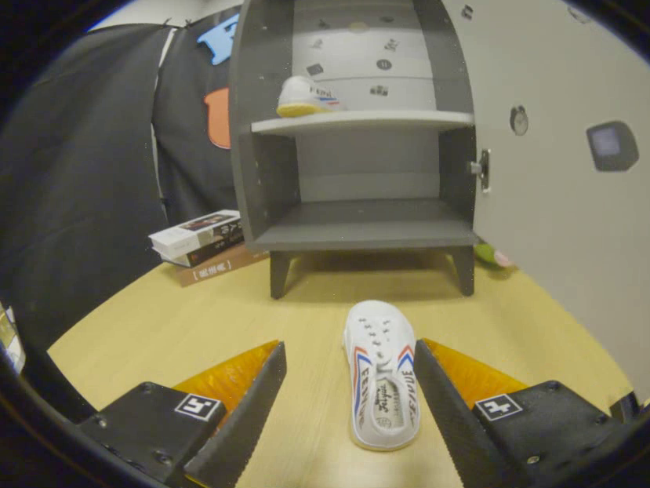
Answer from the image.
**Depth comparison between the spot at x=228, y=220 and the spot at x=256, y=89: which is farther?**
Depth comparison of the spot at x=228, y=220 and the spot at x=256, y=89: the farther is the spot at x=228, y=220.

**Estimate the distance that separates the spot at x=419, y=102 and the spot at x=385, y=86. [cm]**
The segment joining the spot at x=419, y=102 and the spot at x=385, y=86 has a length of 9.2 centimeters.

**Pick the nearer of the spot at x=385, y=86 and the spot at x=166, y=339.**
Of the spot at x=385, y=86 and the spot at x=166, y=339, nearest the camera position is the spot at x=166, y=339.

**Give the depth of the spot at x=419, y=102 relative to the camera. [cm]**
The distance from the camera to the spot at x=419, y=102 is 48.6 centimeters.

